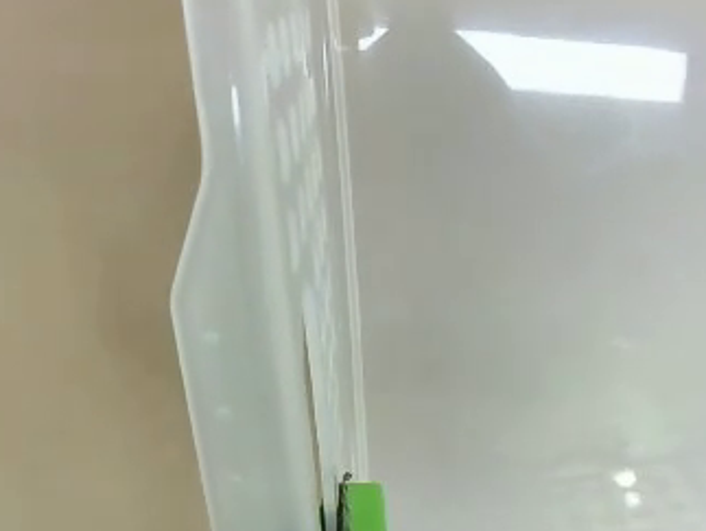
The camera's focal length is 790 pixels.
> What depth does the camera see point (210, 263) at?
About 9.3 centimeters
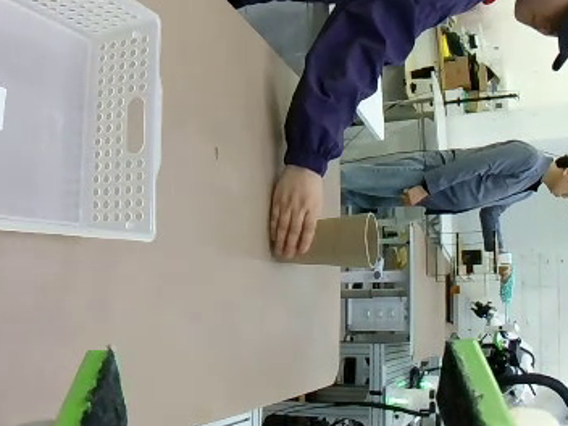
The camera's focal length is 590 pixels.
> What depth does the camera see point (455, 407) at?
About 13.7 centimeters
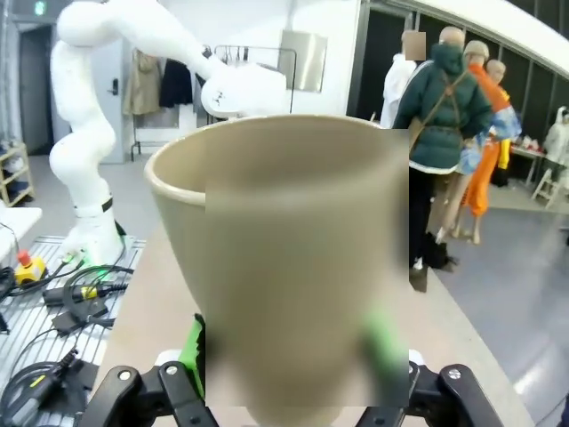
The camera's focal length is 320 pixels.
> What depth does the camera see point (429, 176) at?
About 182.9 centimeters
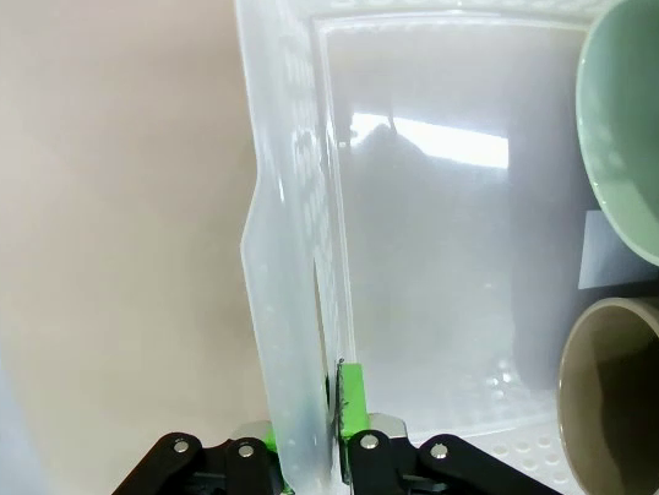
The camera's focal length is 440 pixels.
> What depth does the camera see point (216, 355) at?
About 20.5 centimeters
